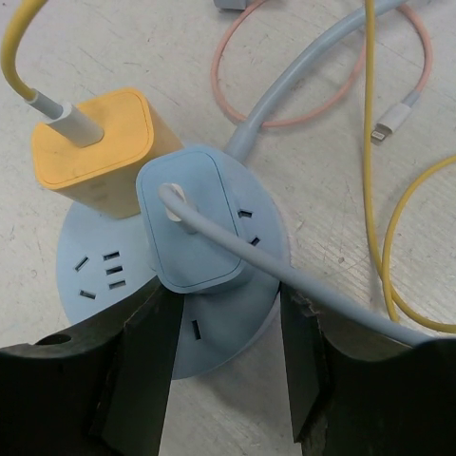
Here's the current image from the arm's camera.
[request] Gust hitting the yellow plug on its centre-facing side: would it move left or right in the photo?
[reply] Left.
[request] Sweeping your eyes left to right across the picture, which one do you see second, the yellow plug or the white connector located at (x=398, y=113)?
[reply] The white connector.
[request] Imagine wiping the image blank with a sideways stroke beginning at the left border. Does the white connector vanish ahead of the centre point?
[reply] No.
